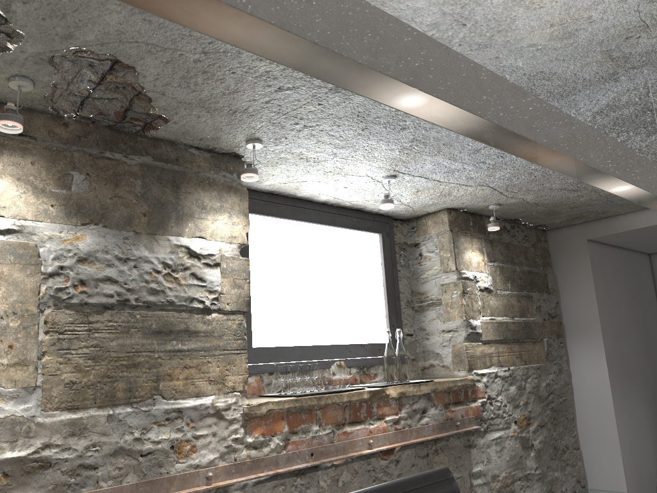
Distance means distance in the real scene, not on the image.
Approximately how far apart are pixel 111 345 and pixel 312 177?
1.34m

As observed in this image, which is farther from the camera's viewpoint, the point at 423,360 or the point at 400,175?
the point at 423,360

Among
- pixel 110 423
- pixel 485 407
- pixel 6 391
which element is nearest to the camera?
pixel 6 391

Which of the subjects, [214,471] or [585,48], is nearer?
[585,48]

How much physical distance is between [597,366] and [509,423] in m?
1.05

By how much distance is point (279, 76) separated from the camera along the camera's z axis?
1.89m

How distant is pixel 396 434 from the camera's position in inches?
114

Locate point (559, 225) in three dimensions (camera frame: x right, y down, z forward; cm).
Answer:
(182, -16, 447)

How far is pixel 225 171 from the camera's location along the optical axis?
2.52 meters

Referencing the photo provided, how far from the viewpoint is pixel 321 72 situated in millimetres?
845

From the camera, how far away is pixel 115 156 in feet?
7.13

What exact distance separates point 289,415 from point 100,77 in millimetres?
1546

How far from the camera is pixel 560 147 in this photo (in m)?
1.26

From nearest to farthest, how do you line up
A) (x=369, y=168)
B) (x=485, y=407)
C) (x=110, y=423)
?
(x=110, y=423), (x=369, y=168), (x=485, y=407)

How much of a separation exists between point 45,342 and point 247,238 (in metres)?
1.27

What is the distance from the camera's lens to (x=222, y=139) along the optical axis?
2.38 meters

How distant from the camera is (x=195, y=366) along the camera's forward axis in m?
2.23

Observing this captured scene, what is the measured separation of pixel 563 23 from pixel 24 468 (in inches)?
83.9

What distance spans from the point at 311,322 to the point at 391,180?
91 centimetres

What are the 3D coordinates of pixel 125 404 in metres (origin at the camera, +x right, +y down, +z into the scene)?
(-0.72, 0.56, 2.02)

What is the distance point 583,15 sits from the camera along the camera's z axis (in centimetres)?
166

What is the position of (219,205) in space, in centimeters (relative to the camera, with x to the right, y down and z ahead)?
(-47, -18, 246)

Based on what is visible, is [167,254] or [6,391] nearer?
[6,391]
